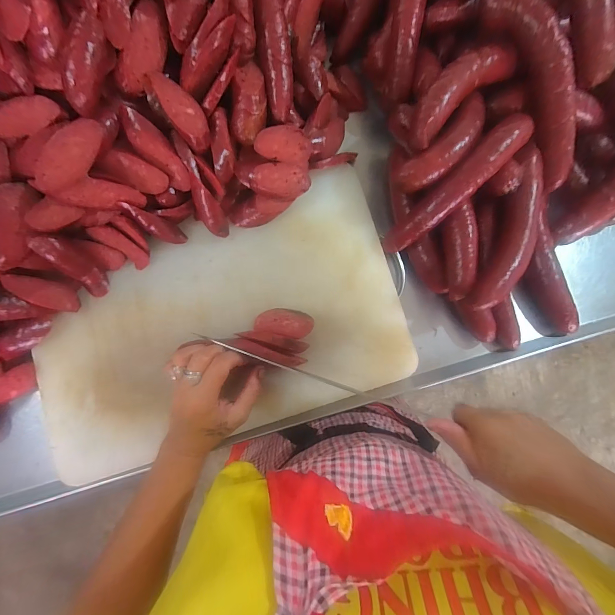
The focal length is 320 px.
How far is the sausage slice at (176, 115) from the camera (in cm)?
34.1
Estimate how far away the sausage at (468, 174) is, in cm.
38.0
